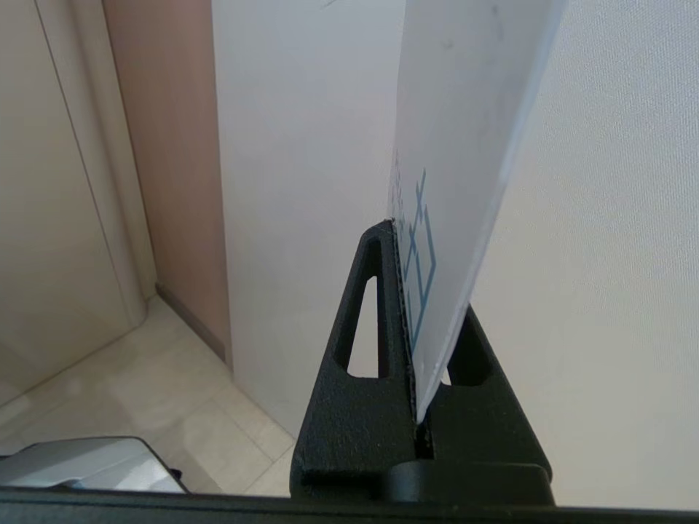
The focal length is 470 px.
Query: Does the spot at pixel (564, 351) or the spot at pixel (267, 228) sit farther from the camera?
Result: The spot at pixel (267, 228)
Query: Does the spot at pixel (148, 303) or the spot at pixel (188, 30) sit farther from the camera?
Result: The spot at pixel (148, 303)
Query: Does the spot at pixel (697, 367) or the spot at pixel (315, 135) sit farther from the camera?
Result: The spot at pixel (315, 135)
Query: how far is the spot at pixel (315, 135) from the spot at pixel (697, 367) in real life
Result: About 379 mm
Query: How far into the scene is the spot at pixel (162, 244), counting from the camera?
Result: About 1011 mm
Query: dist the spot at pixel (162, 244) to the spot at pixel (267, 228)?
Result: About 485 mm
